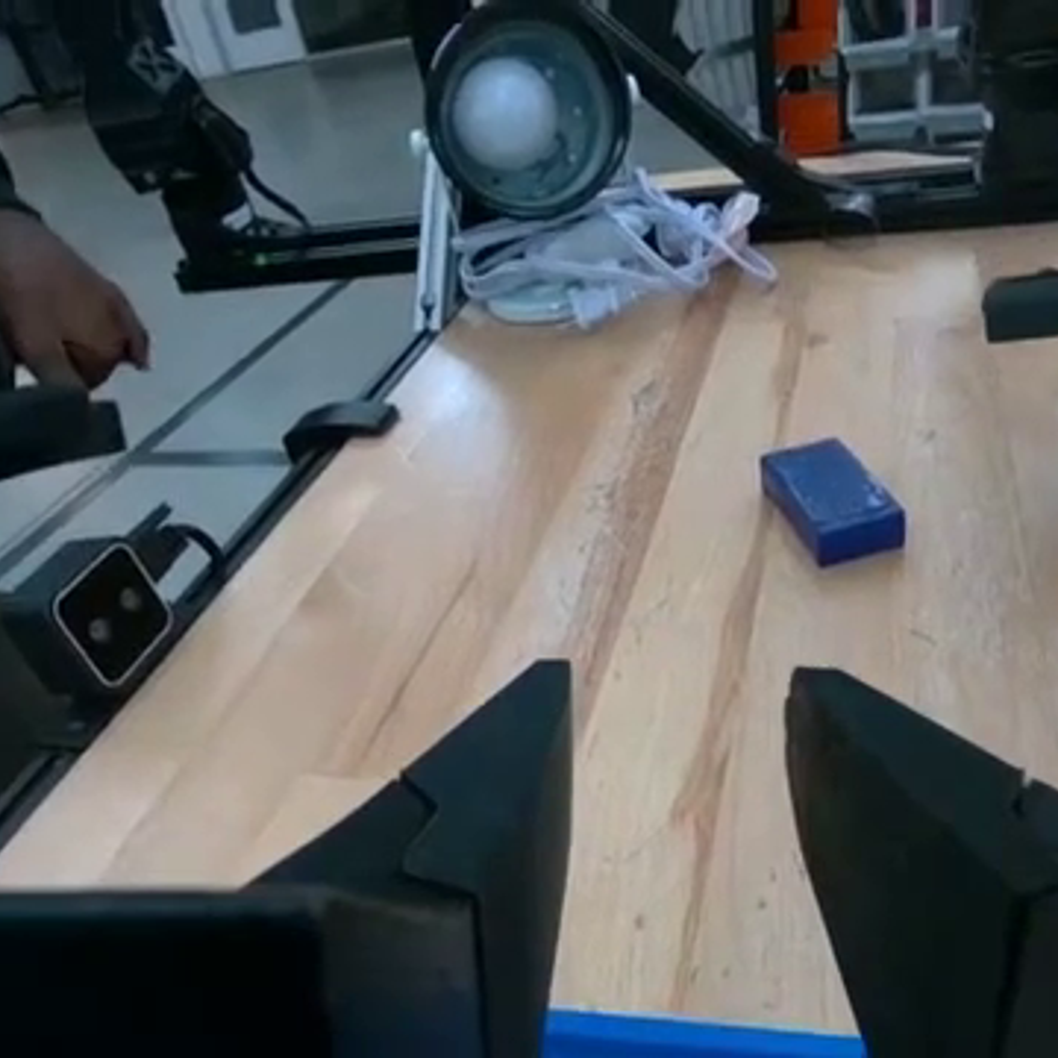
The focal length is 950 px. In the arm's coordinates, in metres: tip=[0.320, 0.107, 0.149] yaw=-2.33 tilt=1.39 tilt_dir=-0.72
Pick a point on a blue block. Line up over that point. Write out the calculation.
Blue block: pixel (844, 512)
Spot straight below the gripper: below the image
Error right in the image ≈ 0.064 m
Error up in the image ≈ 0.220 m
Image right, in the arm's axes = (cos(yaw), sin(yaw)) = (cos(-2.33), sin(-2.33)) = (-0.688, -0.725)
Image up, in the arm's axes = (-sin(yaw), cos(yaw)) = (0.725, -0.688)
Move = error right · image right + error up · image up = 0.064 · (-0.688, -0.725) + 0.220 · (0.725, -0.688) = (0.115, -0.198) m
Goal = tip + move = (0.320, 0.107) + (0.115, -0.198) = (0.435, -0.091) m
Length of the move = √(0.115² + (-0.198)²) = 0.229 m
Lined up before the move (within 0.02 m)? 0.229 ≥ 0.02, so no
